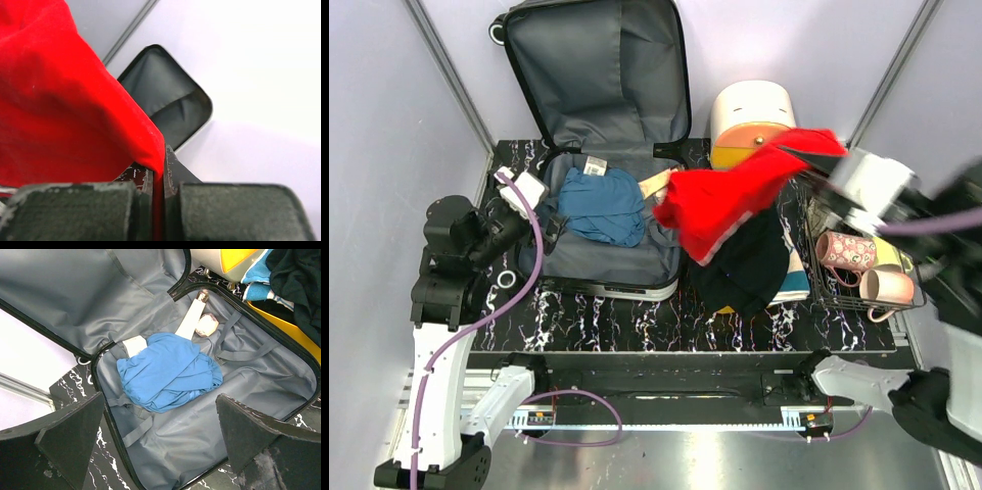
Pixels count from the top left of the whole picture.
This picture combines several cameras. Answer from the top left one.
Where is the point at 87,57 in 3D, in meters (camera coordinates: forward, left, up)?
(0.106, 0.041, 0.036)

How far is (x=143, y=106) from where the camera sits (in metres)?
0.790

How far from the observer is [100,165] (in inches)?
5.07

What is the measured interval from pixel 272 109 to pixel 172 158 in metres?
0.657

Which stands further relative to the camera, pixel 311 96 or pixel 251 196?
pixel 311 96

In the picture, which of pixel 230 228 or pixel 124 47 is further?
pixel 124 47

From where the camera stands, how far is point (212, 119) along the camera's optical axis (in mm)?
764

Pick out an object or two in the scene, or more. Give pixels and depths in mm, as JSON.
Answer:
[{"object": "red garment", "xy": [59, 101], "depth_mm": 109}]

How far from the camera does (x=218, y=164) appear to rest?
2.456ft

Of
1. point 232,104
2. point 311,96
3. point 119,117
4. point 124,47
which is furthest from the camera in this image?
point 124,47

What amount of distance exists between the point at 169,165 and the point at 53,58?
8.3 centimetres

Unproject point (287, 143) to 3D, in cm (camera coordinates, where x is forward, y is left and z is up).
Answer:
(63.0, -40.4, -6.7)

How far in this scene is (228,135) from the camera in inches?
28.80

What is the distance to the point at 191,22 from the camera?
2.646 feet

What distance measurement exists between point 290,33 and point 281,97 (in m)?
0.206

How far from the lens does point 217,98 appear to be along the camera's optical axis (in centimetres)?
75.4

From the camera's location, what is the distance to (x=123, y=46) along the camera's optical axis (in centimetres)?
101.6

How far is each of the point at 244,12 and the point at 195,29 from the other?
19.2 centimetres
